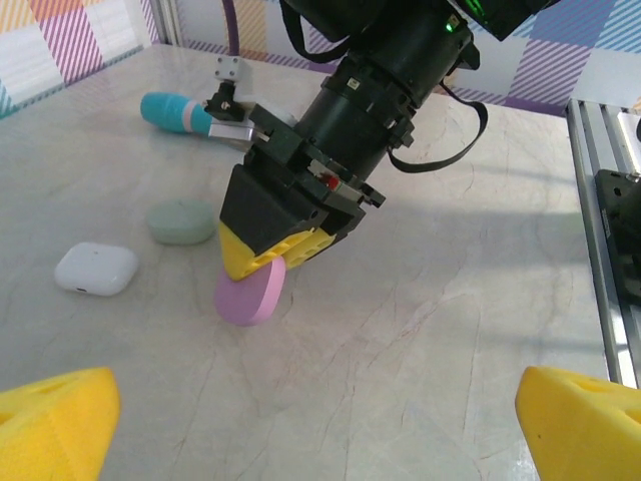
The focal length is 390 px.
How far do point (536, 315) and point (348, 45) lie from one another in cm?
24.9

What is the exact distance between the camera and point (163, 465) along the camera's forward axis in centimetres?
22.9

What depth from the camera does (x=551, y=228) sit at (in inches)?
15.22

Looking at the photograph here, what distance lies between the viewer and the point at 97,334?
28.9 centimetres

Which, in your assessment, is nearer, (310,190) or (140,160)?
(310,190)

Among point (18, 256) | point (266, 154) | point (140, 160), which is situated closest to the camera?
point (266, 154)

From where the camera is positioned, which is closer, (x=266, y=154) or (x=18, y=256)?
(x=266, y=154)

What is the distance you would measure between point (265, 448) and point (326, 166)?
171 millimetres

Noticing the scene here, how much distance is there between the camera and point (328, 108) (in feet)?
0.74

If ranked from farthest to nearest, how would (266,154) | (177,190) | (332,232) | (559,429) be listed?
(177,190), (332,232), (266,154), (559,429)

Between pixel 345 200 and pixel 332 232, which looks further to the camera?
pixel 332 232

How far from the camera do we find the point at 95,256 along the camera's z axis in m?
0.32

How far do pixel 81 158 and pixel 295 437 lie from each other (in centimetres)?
39.7

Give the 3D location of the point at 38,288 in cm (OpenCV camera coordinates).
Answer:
(-22.5, 3.8, 31.8)

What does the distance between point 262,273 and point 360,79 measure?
0.427 ft

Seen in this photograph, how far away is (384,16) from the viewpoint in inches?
8.53

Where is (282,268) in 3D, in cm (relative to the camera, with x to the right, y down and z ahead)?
(-2.1, 1.7, 25.8)

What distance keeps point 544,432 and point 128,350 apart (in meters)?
0.27

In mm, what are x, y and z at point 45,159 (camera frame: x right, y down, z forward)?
(-310, -94, 448)

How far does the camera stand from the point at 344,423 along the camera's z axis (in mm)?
249

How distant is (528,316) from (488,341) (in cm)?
4.6

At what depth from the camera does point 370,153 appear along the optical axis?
0.23m

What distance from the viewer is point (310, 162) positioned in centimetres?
22.0
